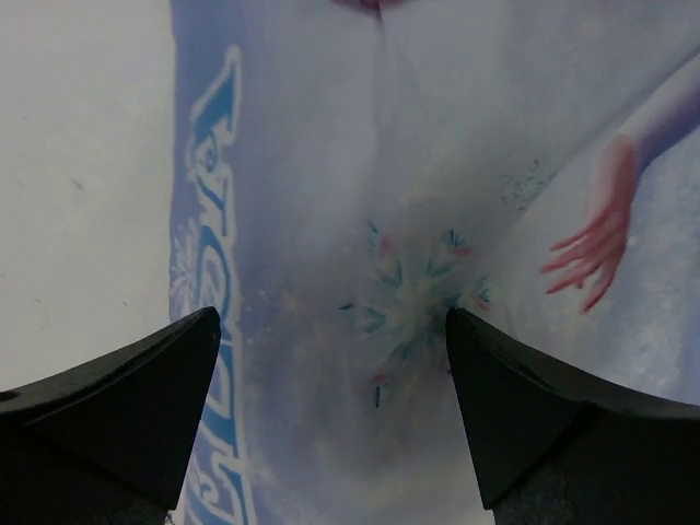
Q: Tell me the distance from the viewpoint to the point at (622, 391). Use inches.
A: 3.1 in
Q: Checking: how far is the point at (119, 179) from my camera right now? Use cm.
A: 30.5 cm
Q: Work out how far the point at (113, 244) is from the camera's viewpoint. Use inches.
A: 12.2 in
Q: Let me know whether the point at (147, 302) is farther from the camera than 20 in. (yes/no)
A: no
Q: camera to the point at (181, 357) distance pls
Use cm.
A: 11.6 cm
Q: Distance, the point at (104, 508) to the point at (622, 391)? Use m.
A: 0.100 m
